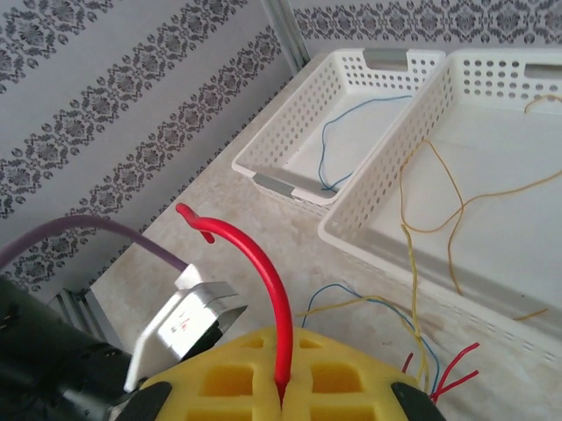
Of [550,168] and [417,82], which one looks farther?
[417,82]

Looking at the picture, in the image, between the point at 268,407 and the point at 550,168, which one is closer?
the point at 268,407

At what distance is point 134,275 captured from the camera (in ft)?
2.001

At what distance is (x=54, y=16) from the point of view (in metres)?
0.523

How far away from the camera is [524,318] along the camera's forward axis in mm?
327

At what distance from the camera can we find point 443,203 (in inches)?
17.11

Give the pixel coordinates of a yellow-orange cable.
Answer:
[402, 206]

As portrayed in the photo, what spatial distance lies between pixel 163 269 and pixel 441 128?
49.5cm

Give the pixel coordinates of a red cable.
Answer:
(269,271)

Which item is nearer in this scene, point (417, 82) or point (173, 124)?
point (417, 82)

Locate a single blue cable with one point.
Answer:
[322,159]

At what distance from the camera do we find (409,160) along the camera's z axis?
1.575 feet

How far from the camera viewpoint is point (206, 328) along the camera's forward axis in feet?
0.627

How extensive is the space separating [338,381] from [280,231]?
45.5 centimetres

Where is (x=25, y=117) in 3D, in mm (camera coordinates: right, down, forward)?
(-407, -155, 543)

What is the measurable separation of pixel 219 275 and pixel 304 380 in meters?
0.475

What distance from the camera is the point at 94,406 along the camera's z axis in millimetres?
197

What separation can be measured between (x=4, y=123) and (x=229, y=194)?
1.198 feet

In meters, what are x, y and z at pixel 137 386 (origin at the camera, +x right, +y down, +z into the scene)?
(-0.085, 0.102, 0.203)

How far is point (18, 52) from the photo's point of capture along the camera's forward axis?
0.510m
